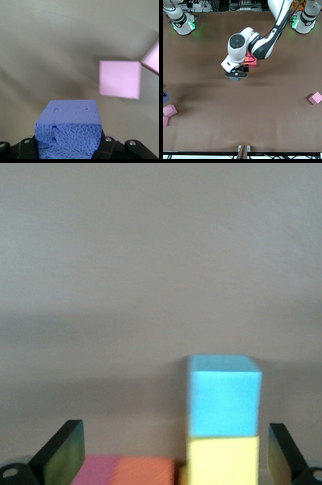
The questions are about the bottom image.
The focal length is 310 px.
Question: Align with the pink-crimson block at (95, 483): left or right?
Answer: left

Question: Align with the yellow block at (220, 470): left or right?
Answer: right

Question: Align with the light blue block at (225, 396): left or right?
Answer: right

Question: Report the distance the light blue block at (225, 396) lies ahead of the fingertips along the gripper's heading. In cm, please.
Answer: ~10.8 centimetres

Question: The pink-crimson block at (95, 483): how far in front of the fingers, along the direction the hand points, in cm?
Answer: ~12.4 centimetres

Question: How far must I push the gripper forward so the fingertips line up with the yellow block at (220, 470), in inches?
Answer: ~4.5 inches

